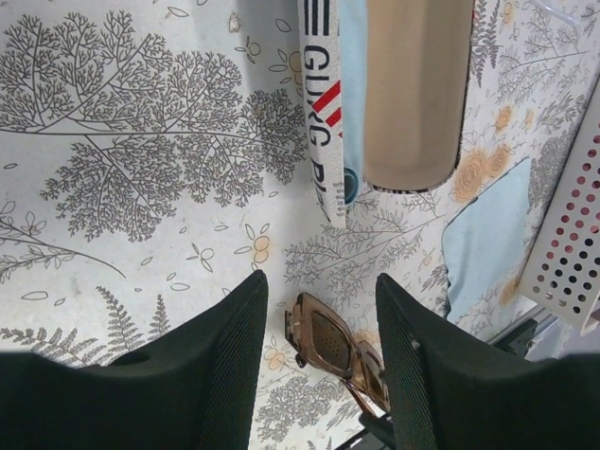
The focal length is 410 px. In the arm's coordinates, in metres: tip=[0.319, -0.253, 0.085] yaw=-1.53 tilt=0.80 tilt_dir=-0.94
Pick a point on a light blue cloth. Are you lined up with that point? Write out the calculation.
Light blue cloth: at (484, 234)
Where the gripper would land if lowered straight down: (223, 211)
Gap right in the image ≈ 0.258 m
Gap up in the image ≈ -0.097 m
Image right, in the arm's axes = (cos(yaw), sin(yaw)) = (cos(-1.53), sin(-1.53)) = (0.041, -0.999)
Image up, in the arm's axes = (-sin(yaw), cos(yaw)) = (0.999, 0.041)
Move = gap right × image right + gap up × image up = 0.258 × (0.041, -0.999) + (-0.097) × (0.999, 0.041) = (-0.086, -0.262) m
Target = tip + move = (0.319, -0.253) + (-0.086, -0.262) = (0.233, -0.515) m
Length of the move = √((-0.086)² + (-0.262)²) = 0.276 m
Lined up (within 0.02 m)? 0.276 ≥ 0.02, so no
